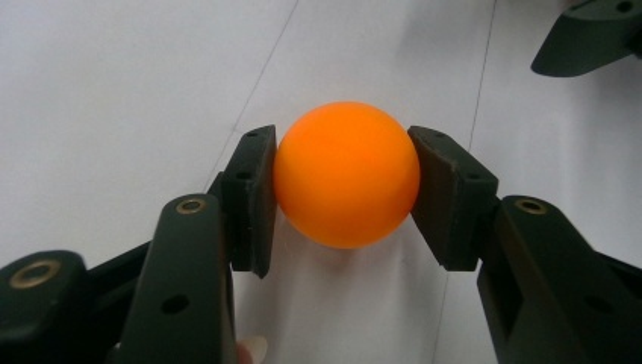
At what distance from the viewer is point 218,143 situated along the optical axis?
12.2cm

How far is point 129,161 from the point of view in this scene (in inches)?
4.51

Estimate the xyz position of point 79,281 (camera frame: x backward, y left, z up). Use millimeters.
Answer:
(-55, 41, -17)

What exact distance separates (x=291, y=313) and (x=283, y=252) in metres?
0.020

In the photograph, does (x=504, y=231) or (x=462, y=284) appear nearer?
(x=504, y=231)

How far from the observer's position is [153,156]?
11.7 cm

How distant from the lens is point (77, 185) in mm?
109

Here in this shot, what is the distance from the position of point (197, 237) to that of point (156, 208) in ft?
0.194

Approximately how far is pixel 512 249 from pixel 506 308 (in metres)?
0.012

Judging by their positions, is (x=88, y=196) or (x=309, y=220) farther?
(x=88, y=196)

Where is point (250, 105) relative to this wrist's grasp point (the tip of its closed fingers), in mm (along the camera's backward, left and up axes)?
(-22, 32, 26)

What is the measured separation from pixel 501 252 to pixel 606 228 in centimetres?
11.0

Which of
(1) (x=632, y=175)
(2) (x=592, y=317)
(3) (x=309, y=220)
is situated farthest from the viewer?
(1) (x=632, y=175)

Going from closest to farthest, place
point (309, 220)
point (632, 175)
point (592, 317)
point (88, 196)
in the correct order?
1. point (592, 317)
2. point (309, 220)
3. point (88, 196)
4. point (632, 175)

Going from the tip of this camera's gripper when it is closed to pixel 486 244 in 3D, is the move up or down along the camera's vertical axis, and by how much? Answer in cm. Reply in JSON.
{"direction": "down", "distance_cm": 1.8}

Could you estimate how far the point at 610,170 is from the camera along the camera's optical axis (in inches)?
5.74

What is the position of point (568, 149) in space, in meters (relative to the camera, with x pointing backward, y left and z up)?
(-0.147, -0.112, 0.015)

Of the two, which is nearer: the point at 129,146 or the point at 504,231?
the point at 504,231

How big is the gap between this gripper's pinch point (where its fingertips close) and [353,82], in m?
0.052

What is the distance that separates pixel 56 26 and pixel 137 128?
5.6 centimetres

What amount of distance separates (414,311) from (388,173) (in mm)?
64

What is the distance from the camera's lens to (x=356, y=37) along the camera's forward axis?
151 millimetres

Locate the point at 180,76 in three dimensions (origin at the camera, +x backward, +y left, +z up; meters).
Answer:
(-0.129, 0.055, 0.042)

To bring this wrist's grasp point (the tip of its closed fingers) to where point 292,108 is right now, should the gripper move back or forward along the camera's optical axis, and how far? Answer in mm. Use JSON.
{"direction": "forward", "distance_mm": 25}

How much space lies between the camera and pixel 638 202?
0.142m

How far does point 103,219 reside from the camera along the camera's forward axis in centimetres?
10.7

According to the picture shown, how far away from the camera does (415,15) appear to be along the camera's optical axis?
16.2cm
